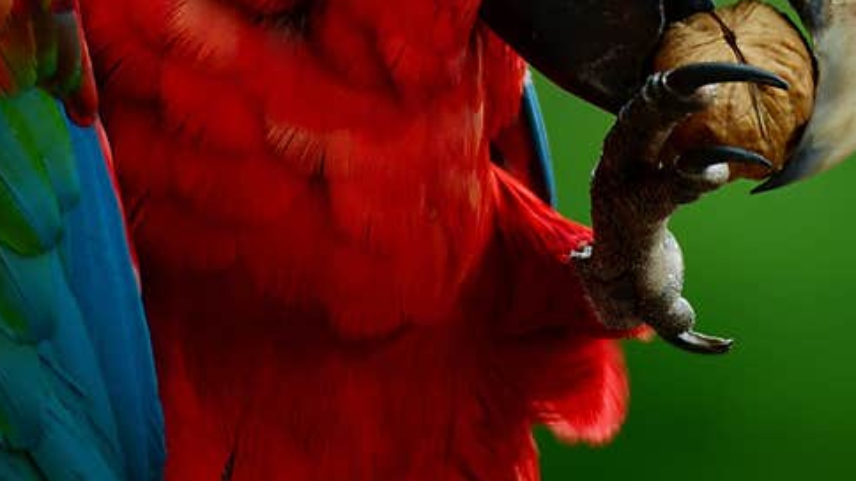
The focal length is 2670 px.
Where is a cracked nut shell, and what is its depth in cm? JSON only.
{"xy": [743, 99], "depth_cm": 56.3}
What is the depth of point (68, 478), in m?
0.58
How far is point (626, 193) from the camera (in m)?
0.58
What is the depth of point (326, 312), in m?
0.59
